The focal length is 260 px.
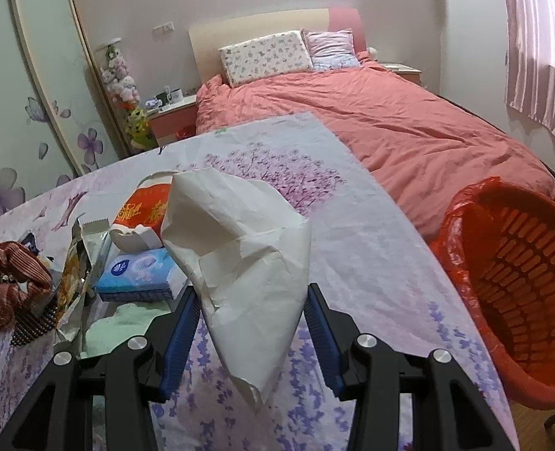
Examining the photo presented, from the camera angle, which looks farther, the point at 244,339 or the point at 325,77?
the point at 325,77

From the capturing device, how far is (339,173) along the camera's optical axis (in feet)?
0.946

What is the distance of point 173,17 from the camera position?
4.890 ft

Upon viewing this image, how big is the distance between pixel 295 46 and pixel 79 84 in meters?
1.670

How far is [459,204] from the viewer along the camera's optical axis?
0.234 m

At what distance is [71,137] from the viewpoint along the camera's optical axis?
1251mm

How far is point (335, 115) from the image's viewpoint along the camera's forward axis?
43.05 inches

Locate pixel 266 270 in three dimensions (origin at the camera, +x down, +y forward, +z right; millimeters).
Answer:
(18, 104, -4)

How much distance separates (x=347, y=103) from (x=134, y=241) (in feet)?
4.123

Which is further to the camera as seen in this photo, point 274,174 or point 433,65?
point 433,65

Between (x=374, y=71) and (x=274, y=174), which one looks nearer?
(x=274, y=174)

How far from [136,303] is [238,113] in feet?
4.048

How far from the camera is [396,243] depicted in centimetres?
20.5

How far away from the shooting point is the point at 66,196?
0.371 metres

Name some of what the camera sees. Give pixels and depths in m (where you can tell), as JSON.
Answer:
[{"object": "pink bed", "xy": [383, 126], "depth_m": 0.962}, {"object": "blue tissue pack", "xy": [141, 268], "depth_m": 0.185}, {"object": "crumpled white paper", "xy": [241, 255], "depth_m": 0.106}, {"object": "red-and-white paper bowl", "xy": [143, 208], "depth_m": 0.230}, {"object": "orange trash basket", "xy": [529, 289]}]

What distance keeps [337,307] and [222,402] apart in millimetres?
98

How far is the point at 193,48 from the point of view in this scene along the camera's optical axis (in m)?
1.651

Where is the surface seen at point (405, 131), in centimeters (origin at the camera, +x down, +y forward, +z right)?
(-37.1, 92.1, 51.6)
